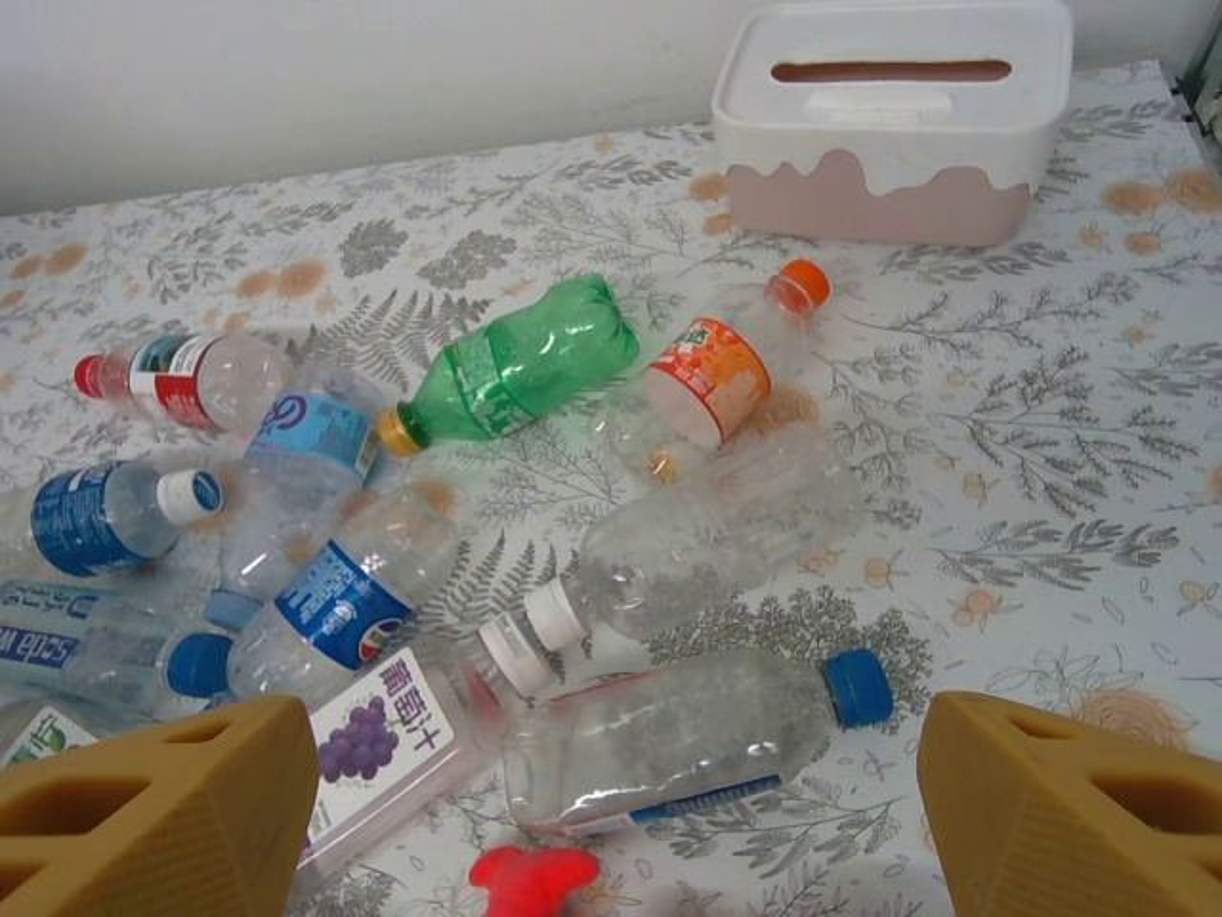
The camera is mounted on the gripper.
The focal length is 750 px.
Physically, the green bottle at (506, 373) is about 0.16 m in length.
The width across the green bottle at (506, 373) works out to 0.06 m.
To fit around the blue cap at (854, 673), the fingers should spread 0.02 m.
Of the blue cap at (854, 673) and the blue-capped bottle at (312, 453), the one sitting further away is the blue-capped bottle.
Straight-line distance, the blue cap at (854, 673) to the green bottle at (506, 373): 0.23 m.
